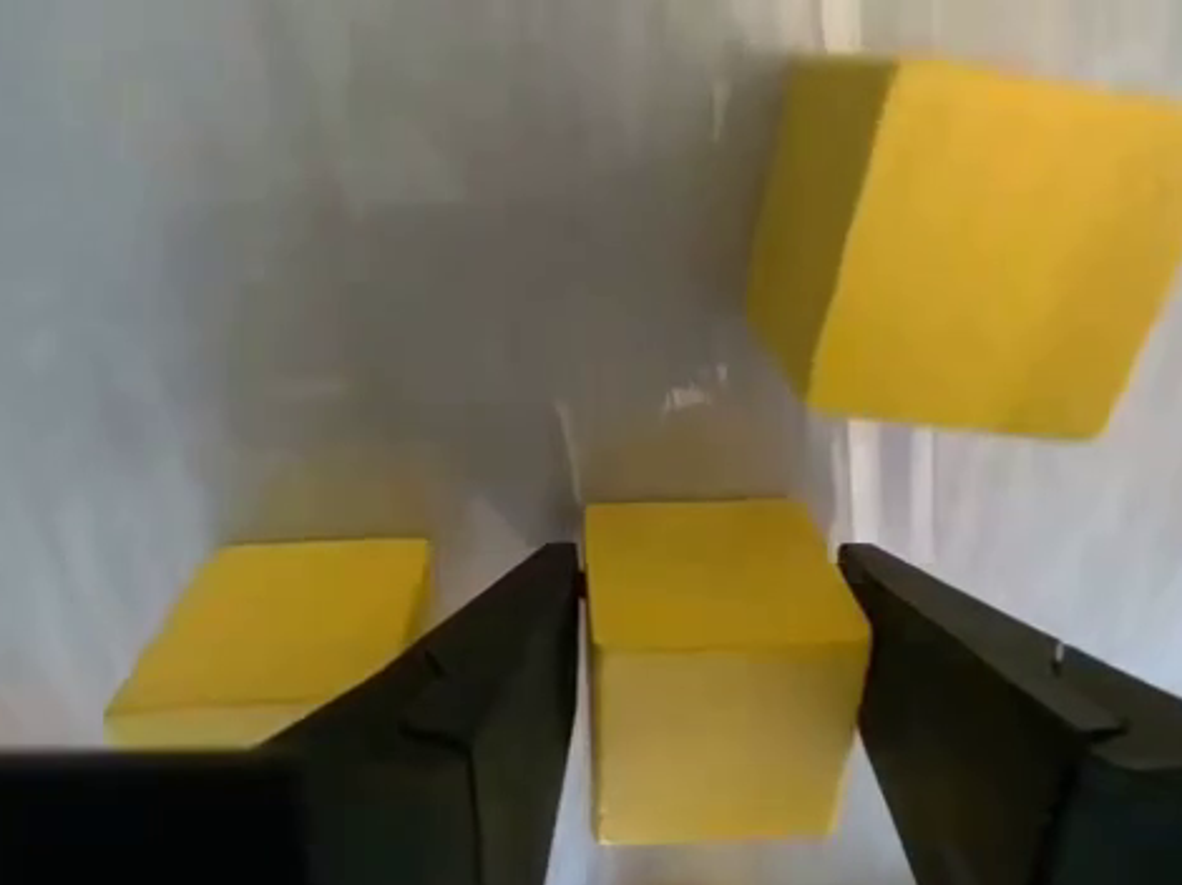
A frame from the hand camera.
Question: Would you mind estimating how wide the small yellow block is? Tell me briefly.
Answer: The small yellow block is approximately 29 mm in width.

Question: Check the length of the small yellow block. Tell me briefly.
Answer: Measured along its longest side, the small yellow block is about 42 mm.

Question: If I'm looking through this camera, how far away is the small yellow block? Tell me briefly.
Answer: The range from the camera to the small yellow block is 85 mm.

